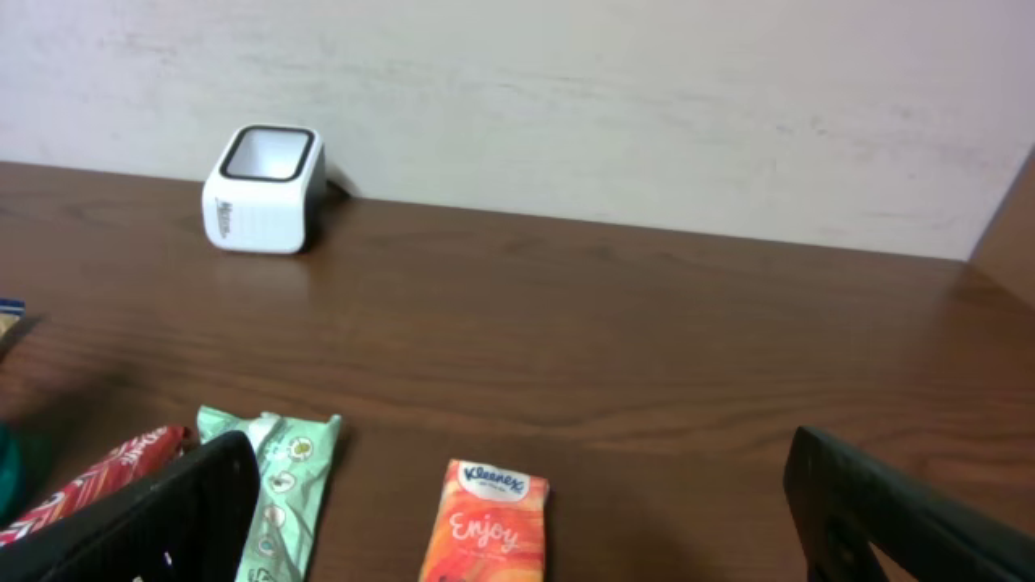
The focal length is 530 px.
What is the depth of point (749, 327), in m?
0.449
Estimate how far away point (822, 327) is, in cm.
46.1
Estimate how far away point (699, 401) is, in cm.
36.0
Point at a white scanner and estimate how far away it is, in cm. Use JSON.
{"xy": [262, 189], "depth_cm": 44.9}
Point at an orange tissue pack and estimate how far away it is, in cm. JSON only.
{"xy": [485, 521], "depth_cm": 22.6}
